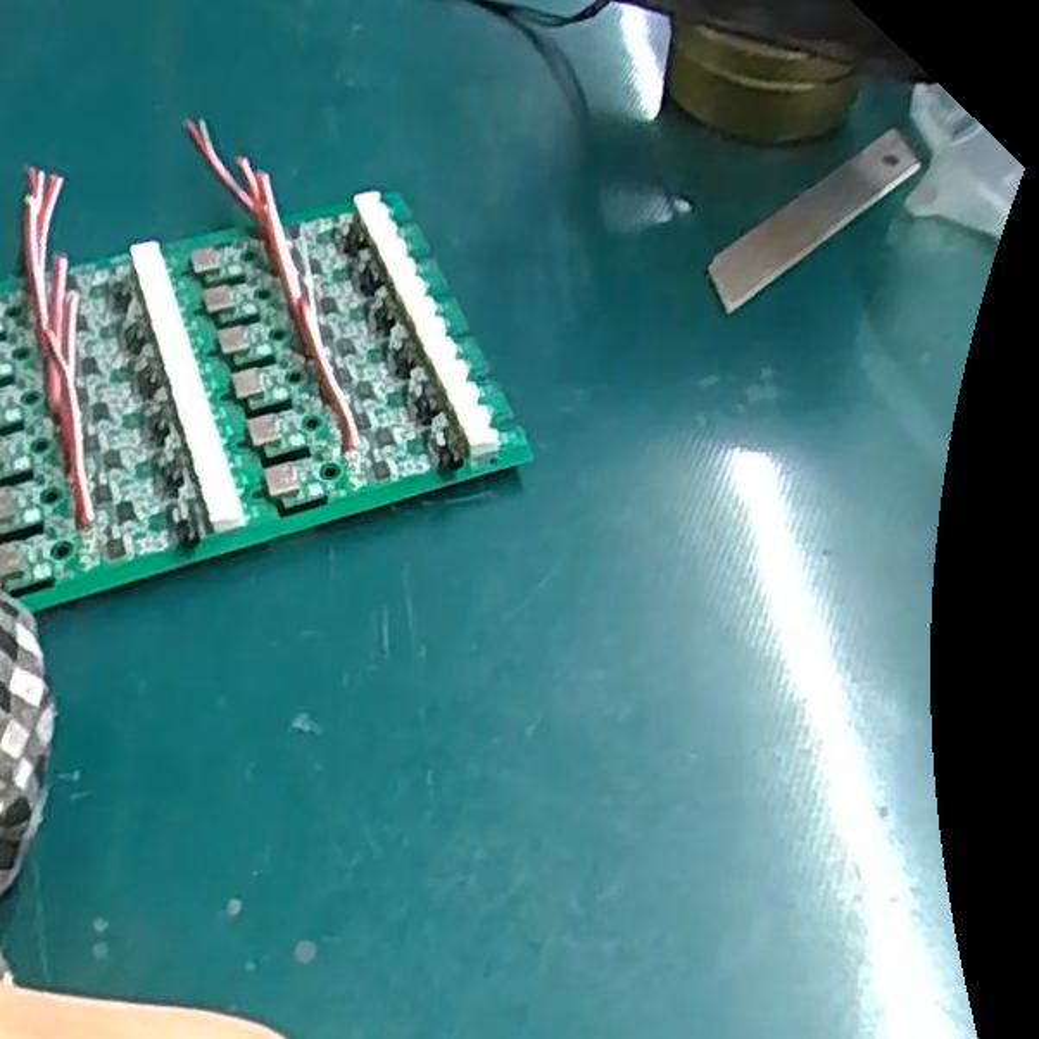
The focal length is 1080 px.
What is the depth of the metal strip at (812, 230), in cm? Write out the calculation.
Endpoints: (715, 293), (910, 145)
Real span ≈ 7.3 cm
Apparent span = √((910 − 715)² + (293 − 145)²) = 245 px
Depth = focal length × real span / apparent span = 1080 × 7.3 / 245 = 32.2 cm
